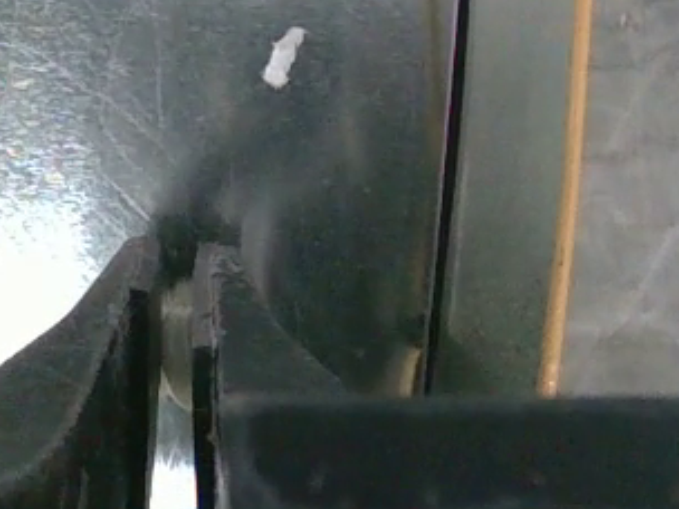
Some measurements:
Prompt: Is the spot at pixel 83,175 farther from the camera than the spot at pixel 115,440?
Response: yes

Prompt: Of the two, the spot at pixel 173,402 and the spot at pixel 534,423, which one is farther back?
Response: the spot at pixel 173,402

Prompt: Where along the depth axis is the spot at pixel 79,164, counting from the camera?
Response: 5.9 inches

Prompt: Report the depth value at the spot at pixel 479,202.
Response: 6.0 inches

